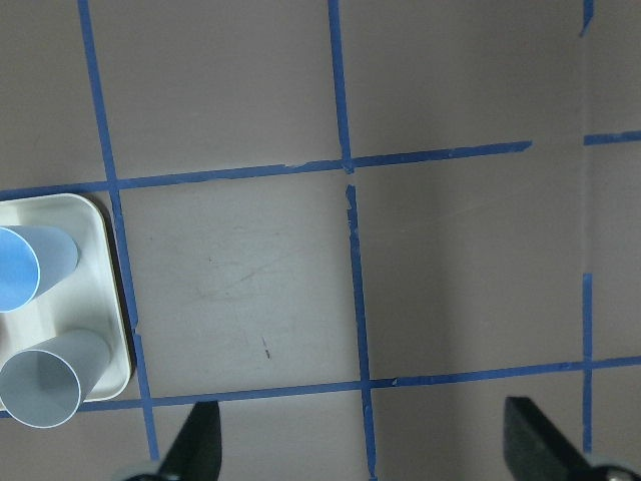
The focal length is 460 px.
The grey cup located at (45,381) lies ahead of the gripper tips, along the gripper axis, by 295 mm.
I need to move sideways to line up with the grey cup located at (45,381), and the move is 296 mm left.
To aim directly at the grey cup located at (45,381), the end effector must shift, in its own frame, down.
